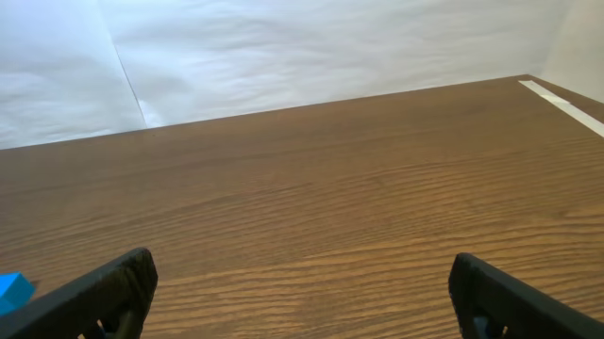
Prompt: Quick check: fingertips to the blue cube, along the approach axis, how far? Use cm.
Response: around 9.2 centimetres

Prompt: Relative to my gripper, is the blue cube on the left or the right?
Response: left

